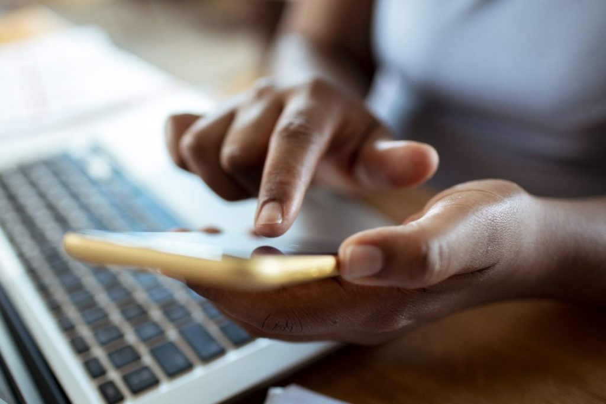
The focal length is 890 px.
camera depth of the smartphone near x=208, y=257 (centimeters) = 35.3
